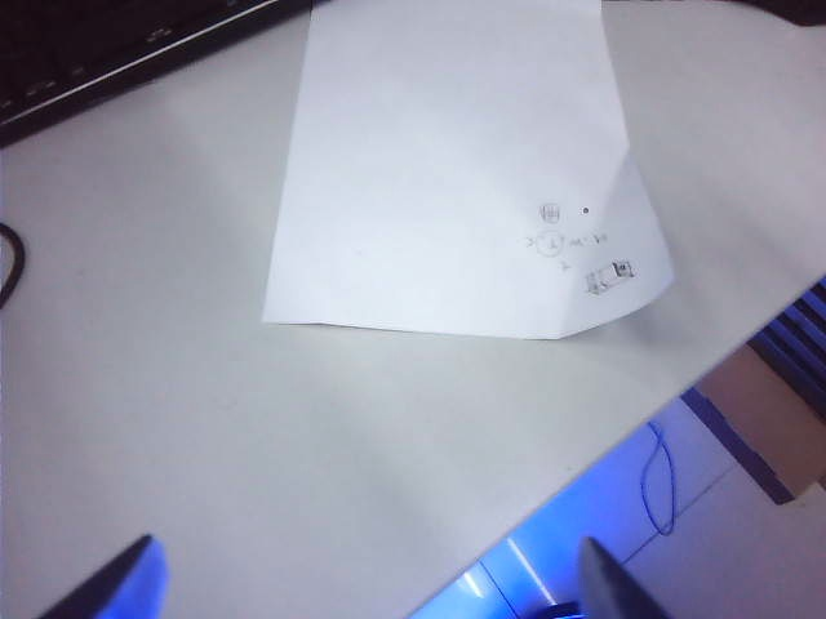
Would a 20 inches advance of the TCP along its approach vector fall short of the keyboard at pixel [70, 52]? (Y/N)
N

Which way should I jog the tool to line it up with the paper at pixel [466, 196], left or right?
right

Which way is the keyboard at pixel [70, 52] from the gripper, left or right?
left

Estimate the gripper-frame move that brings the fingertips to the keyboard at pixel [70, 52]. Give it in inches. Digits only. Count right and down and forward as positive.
-7.0, -1.9, 10.5

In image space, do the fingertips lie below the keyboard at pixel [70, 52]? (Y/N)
Y

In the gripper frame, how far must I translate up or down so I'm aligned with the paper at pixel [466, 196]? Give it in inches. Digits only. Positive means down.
0.9

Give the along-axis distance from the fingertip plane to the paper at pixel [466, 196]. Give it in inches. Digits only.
10.1

